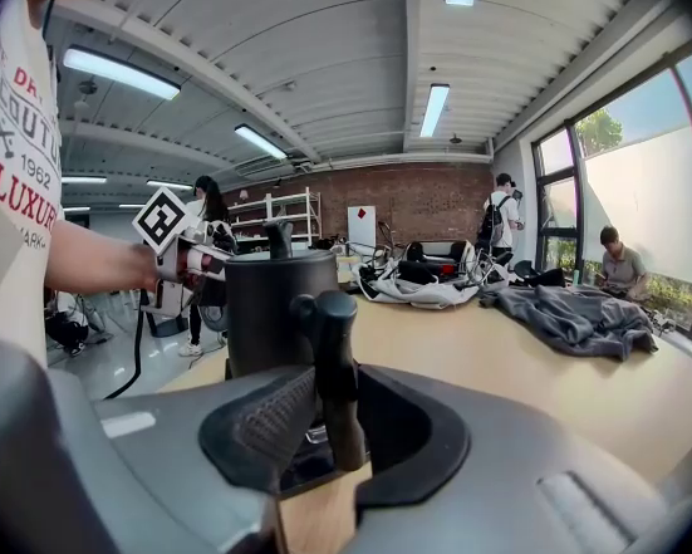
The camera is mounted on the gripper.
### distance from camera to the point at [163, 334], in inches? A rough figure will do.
62 in

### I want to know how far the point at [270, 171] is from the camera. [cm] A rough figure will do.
377 cm

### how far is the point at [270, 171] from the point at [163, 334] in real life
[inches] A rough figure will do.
149 in

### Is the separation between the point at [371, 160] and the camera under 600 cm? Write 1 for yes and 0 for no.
1

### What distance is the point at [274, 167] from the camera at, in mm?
3660 mm

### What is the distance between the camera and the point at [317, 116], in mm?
2324 mm

